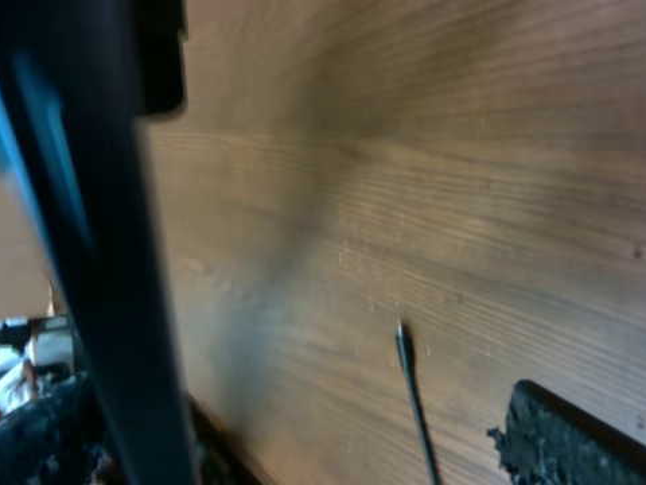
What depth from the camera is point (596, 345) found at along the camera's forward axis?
0.210 metres

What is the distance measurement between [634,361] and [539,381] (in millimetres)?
47

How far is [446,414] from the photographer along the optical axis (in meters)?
0.279

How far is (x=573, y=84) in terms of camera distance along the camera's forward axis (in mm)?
209

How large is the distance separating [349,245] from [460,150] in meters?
0.115

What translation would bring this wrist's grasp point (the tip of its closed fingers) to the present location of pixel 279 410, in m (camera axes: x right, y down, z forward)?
(-0.042, 0.133, 0.340)

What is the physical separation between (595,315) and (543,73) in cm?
12.2

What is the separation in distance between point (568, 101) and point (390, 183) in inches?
4.63

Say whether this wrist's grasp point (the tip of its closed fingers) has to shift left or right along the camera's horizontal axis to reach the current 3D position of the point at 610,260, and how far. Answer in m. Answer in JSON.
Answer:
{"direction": "right", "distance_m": 0.135}

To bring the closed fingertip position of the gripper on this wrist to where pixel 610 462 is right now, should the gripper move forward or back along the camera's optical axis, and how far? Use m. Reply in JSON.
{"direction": "back", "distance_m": 0.031}

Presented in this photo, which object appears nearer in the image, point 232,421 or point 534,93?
point 534,93

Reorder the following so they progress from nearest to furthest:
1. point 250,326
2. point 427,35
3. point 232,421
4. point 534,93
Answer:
1. point 534,93
2. point 427,35
3. point 250,326
4. point 232,421

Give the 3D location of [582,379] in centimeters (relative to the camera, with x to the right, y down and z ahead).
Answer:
(12.7, 6.7, 21.6)

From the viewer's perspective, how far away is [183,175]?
57.3 centimetres

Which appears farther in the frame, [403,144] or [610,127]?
[403,144]

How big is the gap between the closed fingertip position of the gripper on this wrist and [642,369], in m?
0.178

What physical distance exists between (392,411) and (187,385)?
397 mm

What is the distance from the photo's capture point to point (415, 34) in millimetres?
276

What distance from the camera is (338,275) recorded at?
1.146ft

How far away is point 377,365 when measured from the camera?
32.3cm

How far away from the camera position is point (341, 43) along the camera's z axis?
32.8cm

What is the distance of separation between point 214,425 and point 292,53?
0.452 meters

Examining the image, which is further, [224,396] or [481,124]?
[224,396]

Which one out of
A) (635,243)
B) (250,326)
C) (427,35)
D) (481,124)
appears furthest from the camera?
(250,326)

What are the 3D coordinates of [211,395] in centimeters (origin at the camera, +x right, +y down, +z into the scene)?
(-14.3, 19.7, 55.9)

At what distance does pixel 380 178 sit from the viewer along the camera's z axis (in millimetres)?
307

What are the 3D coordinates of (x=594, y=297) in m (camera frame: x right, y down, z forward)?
(0.129, 0.026, 0.209)
